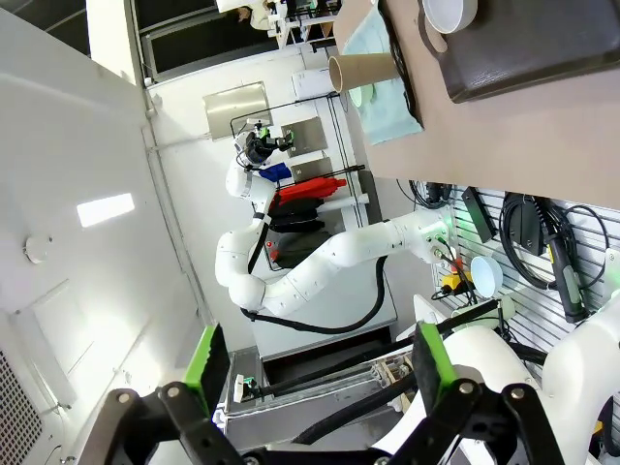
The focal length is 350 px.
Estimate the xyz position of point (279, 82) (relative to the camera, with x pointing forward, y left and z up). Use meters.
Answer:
(4.196, 0.448, 2.034)

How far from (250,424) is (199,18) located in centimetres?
506.7

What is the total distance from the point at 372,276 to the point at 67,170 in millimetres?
3779

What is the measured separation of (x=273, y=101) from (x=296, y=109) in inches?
12.57

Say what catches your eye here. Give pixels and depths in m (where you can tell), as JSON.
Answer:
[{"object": "bare white wall", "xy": [58, 144], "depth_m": 2.012}, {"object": "slatted panel", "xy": [596, 208]}]

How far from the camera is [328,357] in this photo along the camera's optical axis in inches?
193.50

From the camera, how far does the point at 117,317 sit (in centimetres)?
238.6

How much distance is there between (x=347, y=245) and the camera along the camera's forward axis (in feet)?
3.345

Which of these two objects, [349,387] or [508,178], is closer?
[508,178]

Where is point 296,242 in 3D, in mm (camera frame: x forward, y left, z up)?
(4349, 216, -16)

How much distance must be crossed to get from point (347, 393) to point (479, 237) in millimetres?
3193

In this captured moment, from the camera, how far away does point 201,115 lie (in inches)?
162.78

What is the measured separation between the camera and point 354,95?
3.210 ft

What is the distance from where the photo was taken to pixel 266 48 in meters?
4.138

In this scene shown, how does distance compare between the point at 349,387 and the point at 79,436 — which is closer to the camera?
the point at 79,436

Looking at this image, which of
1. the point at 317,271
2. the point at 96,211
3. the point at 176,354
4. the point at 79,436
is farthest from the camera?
the point at 176,354

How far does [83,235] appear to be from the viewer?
2.193 metres

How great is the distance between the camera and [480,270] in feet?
2.783
